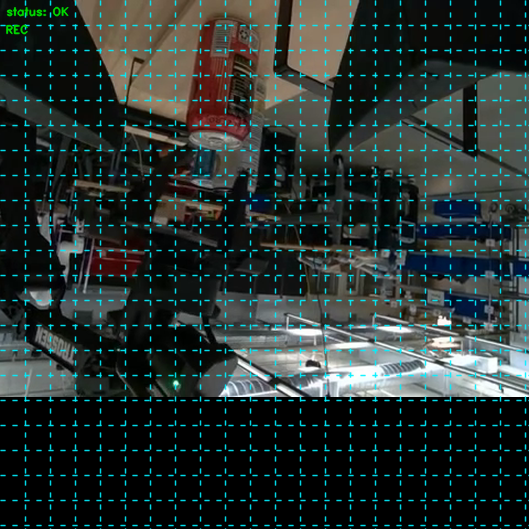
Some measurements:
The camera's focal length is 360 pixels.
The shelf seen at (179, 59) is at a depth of 0.44 m.
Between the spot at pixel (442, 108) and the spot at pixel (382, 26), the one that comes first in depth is the spot at pixel (382, 26).
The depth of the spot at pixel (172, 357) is 0.31 m.
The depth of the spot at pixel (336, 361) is 4.95 m.
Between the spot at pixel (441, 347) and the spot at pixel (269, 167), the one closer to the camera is the spot at pixel (269, 167).
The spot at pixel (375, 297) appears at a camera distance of 5.09 m.
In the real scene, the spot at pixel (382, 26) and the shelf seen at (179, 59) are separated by 0.42 m, point to point.
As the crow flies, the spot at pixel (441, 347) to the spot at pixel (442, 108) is 4.00 m.
